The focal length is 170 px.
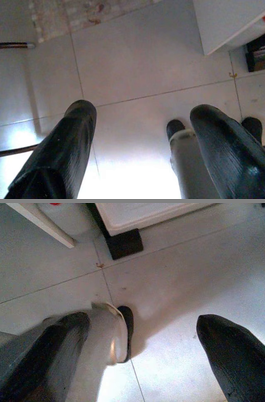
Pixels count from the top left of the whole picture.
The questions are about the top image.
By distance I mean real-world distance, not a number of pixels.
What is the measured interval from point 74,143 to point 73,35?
2.292 feet

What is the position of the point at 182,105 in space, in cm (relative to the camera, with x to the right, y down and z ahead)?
(17.9, 2.5, 62.0)

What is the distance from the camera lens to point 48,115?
0.694 m

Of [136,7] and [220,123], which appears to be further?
[136,7]

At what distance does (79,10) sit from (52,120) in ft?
1.492

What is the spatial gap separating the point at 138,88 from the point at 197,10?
13.30 inches

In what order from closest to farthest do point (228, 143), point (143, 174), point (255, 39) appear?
1. point (228, 143)
2. point (255, 39)
3. point (143, 174)

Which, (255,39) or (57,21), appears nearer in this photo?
(255,39)

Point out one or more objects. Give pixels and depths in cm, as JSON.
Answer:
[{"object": "floor", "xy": [136, 62], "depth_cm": 63.7}]

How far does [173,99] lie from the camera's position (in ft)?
2.043

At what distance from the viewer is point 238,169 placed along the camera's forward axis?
61 millimetres

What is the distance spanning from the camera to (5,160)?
2.404ft

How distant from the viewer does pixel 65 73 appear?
2.224ft

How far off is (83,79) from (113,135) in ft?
0.832

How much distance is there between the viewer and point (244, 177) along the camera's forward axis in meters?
0.059

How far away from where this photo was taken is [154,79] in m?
0.629

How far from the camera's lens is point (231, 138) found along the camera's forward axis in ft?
0.216

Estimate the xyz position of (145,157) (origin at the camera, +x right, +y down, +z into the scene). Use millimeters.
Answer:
(45, 222, 641)
